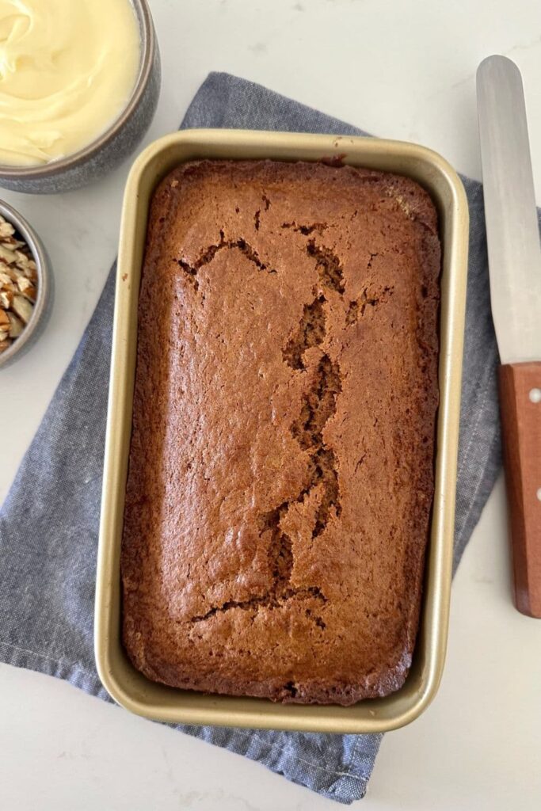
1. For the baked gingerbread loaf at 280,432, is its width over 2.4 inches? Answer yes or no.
Yes.
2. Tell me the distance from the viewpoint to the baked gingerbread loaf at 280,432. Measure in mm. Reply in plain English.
The baked gingerbread loaf at 280,432 appears at a camera distance of 390 millimetres.
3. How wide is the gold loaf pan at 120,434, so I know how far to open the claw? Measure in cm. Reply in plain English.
For the gold loaf pan at 120,434, the width is 13.7 centimetres.
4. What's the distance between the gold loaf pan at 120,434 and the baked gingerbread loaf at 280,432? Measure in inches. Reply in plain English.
Between the gold loaf pan at 120,434 and the baked gingerbread loaf at 280,432, the distance is 2.5 inches.
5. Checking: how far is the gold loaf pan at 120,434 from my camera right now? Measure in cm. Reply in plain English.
From where the picture was taken, the gold loaf pan at 120,434 is about 38.9 centimetres away.
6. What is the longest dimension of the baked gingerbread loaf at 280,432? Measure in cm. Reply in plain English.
In real life, the baked gingerbread loaf at 280,432 is about 21.0 centimetres long.
